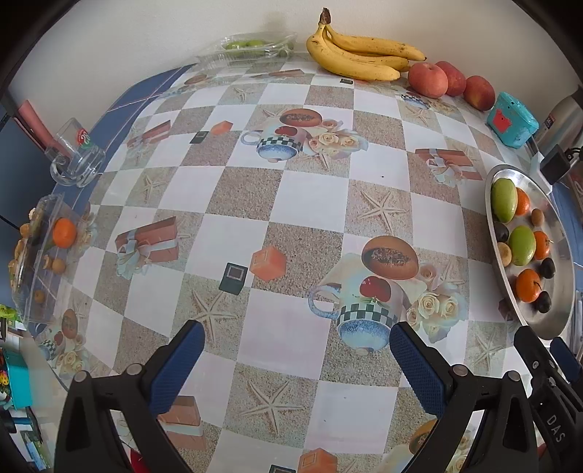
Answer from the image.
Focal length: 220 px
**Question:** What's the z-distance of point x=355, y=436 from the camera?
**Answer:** The camera is 13.2 centimeters from point x=355, y=436.

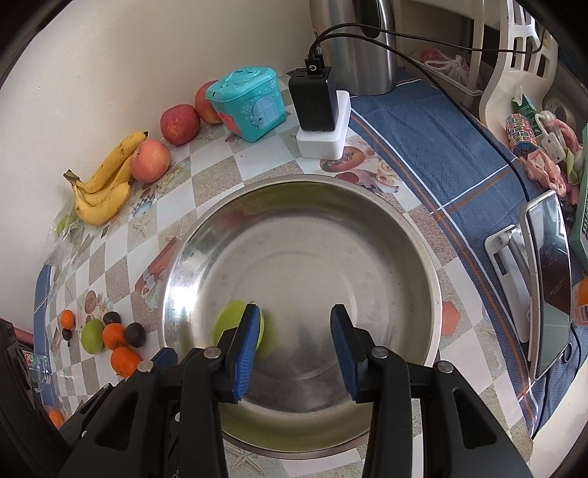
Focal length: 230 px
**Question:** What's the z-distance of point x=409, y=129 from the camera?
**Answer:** The camera is 23.0 centimeters from point x=409, y=129.

